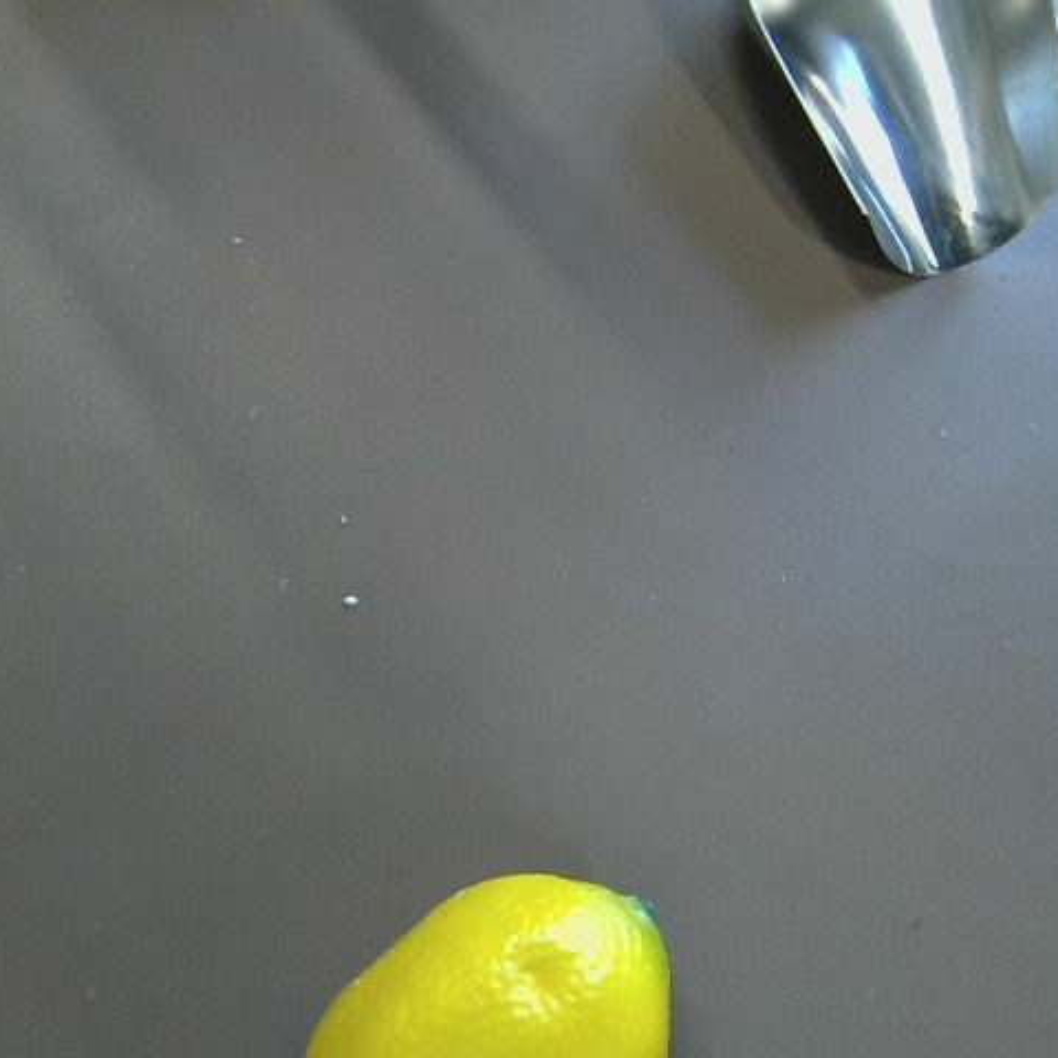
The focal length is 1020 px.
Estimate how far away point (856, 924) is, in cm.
26.3
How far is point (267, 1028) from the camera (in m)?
0.256
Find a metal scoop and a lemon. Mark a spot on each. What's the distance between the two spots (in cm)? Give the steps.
Metal scoop: at (922, 122), depth ≈ 30.5 cm
Lemon: at (503, 975), depth ≈ 20.7 cm
Difference in the image plane ≈ 25.0 cm
Depth difference = 30.5 − 20.7 = 9.8 cm
Total distance = √(difference in the image plane² + depth difference²) = √(25.0² + 9.8²) = 26.9 cm
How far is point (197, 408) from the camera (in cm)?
30.2
